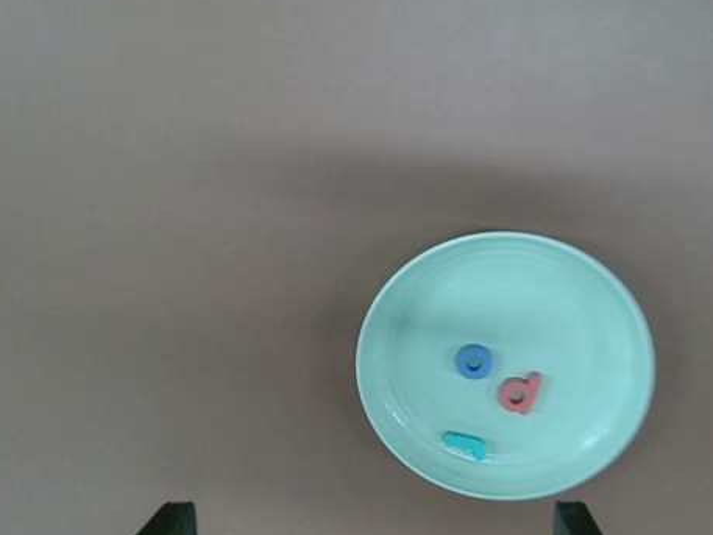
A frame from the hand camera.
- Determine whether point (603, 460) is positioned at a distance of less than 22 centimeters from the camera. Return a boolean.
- False
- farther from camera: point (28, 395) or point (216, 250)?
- Point (28, 395)
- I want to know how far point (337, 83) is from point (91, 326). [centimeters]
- 26.5 centimeters
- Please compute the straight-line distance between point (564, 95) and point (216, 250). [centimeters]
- 25.7 centimeters
